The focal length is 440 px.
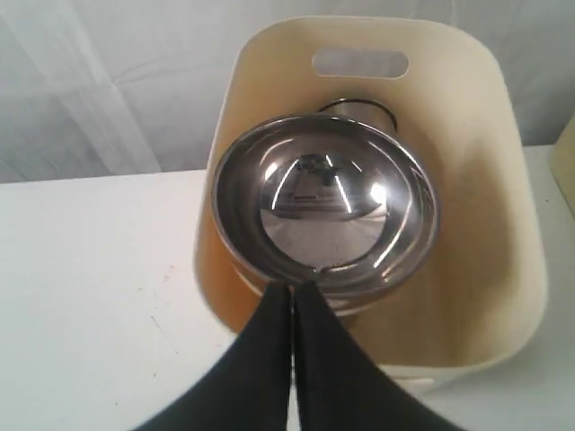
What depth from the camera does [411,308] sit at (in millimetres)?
357

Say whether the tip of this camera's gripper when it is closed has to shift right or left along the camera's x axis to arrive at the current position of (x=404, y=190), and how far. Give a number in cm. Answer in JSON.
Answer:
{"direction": "right", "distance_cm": 6.6}

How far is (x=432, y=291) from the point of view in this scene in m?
0.361

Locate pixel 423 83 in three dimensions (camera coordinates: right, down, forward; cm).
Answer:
(11.0, -8.9, 35.6)

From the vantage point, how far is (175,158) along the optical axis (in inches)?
21.15

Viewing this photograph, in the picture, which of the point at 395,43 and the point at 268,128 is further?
the point at 395,43

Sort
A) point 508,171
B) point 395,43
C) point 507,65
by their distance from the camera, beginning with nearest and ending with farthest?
point 508,171 → point 395,43 → point 507,65

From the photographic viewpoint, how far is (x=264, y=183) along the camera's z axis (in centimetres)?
26.1

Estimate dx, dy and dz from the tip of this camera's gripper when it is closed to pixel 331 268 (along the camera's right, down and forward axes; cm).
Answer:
(2.2, 0.7, 11.6)

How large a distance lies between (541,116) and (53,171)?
1.903 feet

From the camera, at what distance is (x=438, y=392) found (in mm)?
327

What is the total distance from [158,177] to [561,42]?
0.412 meters

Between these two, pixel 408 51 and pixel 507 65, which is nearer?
pixel 408 51

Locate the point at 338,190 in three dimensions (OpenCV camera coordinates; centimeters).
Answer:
(3.1, -0.3, 26.0)

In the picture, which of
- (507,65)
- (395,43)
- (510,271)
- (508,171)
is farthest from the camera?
(507,65)

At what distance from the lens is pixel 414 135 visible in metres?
0.397

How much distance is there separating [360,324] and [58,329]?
0.799 ft

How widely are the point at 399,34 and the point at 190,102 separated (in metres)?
0.228

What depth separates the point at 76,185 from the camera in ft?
1.436

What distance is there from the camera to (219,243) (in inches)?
10.18

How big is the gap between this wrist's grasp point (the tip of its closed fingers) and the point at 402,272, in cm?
12.3

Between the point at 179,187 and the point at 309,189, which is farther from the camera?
the point at 179,187

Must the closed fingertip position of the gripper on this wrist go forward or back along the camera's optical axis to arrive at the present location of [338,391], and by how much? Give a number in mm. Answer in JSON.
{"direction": "back", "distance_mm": 51}

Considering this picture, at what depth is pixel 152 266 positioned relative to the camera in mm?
389

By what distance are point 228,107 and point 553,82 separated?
14.61 inches

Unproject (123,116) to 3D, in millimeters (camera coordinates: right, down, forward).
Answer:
(-174, -85, 475)

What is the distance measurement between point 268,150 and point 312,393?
20.2 centimetres
